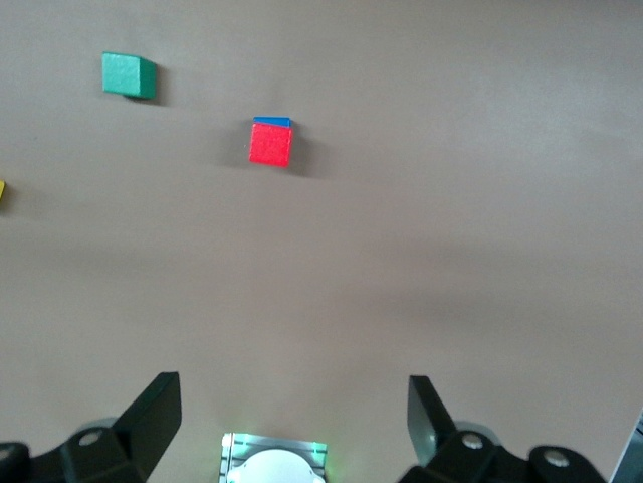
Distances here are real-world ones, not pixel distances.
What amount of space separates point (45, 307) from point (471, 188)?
0.73 m

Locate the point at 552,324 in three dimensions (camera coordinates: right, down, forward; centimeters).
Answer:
(40.2, 14.3, 68.0)

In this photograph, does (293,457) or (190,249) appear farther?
(293,457)

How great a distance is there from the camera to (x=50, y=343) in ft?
2.18

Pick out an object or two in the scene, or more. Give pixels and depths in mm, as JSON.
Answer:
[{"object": "red block", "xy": [271, 144], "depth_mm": 510}, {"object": "blue block", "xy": [271, 122], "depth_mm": 523}]

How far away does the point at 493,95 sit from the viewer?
22.58 inches

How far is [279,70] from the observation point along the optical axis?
1.825ft

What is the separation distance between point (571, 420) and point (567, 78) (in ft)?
2.02

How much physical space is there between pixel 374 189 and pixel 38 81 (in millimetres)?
511

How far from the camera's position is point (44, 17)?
0.53 metres

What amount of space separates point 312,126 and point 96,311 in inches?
18.55

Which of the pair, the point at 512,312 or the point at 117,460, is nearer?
the point at 117,460

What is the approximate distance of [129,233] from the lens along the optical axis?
0.61 metres

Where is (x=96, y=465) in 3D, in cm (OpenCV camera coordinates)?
(-5.6, 5.5, 9.6)

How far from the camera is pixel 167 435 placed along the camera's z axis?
0.14 meters

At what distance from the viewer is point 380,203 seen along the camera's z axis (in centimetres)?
61.4

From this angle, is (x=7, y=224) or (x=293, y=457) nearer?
(x=7, y=224)

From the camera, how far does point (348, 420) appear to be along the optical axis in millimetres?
723
